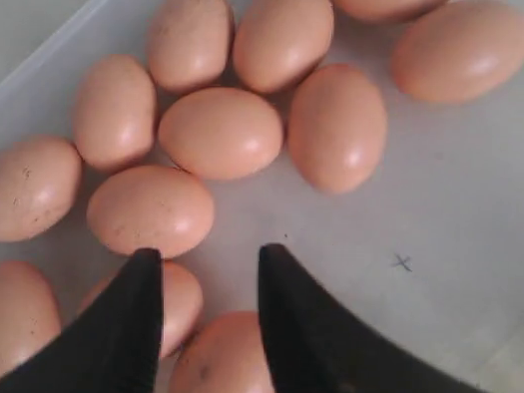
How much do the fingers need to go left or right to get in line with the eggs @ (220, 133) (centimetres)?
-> right: 0.7cm
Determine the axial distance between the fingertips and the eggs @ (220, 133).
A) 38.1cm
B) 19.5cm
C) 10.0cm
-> C) 10.0cm
